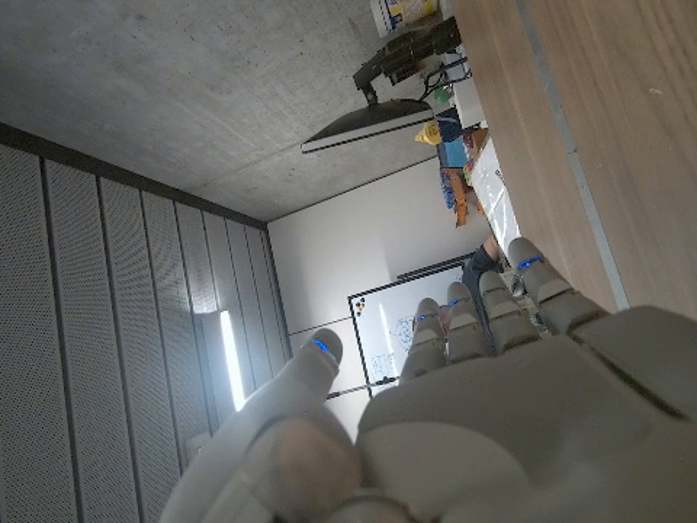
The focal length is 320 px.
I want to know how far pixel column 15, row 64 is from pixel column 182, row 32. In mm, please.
About 505 millimeters
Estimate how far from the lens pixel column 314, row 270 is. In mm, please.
About 2564 millimeters
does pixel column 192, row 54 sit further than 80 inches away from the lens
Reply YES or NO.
NO
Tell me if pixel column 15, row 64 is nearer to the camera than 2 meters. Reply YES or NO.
YES
